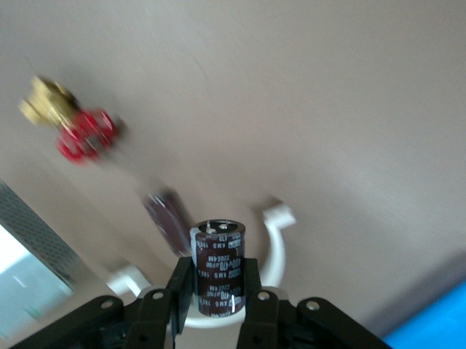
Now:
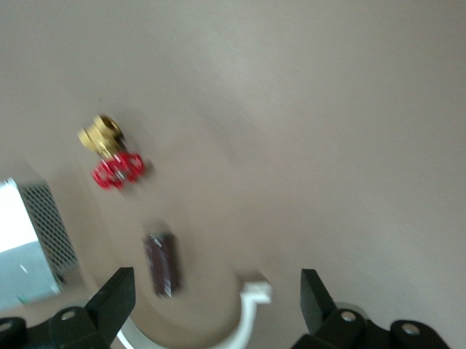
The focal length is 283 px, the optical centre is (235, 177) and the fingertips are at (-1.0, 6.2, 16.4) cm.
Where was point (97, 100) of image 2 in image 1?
[24, 60]
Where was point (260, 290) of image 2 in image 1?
[280, 213]
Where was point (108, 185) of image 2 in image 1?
[81, 158]
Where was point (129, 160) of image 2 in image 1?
[95, 121]
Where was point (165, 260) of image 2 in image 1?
[174, 216]
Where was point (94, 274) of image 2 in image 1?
[100, 260]
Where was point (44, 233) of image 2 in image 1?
[27, 240]
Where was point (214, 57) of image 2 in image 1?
out of view
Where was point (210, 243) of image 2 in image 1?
[214, 184]
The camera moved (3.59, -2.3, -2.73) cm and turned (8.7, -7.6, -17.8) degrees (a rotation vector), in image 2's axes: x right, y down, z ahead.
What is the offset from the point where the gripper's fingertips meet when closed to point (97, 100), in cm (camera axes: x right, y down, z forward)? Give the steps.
Same point in image 1: (24, 60)
Lens distortion: small
Corrected for the turn = (24, 60) rotated by (-8.7, 7.6, 17.8) degrees = (120, 69)
Shift in y = 69 - 100 = -31 px
Pixels from centre = 69 - 177 = -108 px
Depth = (focal length * move down - pixels from centre * move ahead) / shift = (283 * (-2.3) - (-108) * (-2.73)) / (-31) = (-650.9 - 294.84) / (-31) = -945.74 / (-31) = 30.5 cm
Right of the camera ≈ -15.0 cm
Down from the camera ≈ -8.4 cm
Offset = (right, down, depth) - fingertips = (-15.0, -8.4, 30.5) - (-1.0, 6.2, 16.4) = (-14.0, -14.6, 14.1) cm
Is that point where the fingertips would close? no
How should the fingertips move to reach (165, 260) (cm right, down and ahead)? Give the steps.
Same point in image 1: (174, 216)
Lens distortion: small
Corrected for the turn = (174, 216) rotated by (-8.7, 7.6, 17.8) degrees = (195, 244)
Shift in x = 195 - 165 = 30 px
Pixels from centre = 195 - 235 = -40 px
Depth = (focal length * move right - pixels from centre * move ahead) / shift = (283 * 3.59 - (-40) * (-2.73)) / 30 = (1015.97 - 109.2) / 30 = 906.77 / 30 = 30.2 cm
Right of the camera = (x - centre x) * depth / focal length = (165 - 235) * 30.2 / 283 = -7.5 cm
Down from the camera = (y - centre y) * depth / focal length = (260 - 177) * 30.2 / 283 = 8.9 cm
Offset = (right, down, depth) - fingertips = (-7.5, 8.9, 30.2) - (-1.0, 6.2, 16.4) = (-6.5, 2.7, 13.8) cm
Is that point where the fingertips would close? no
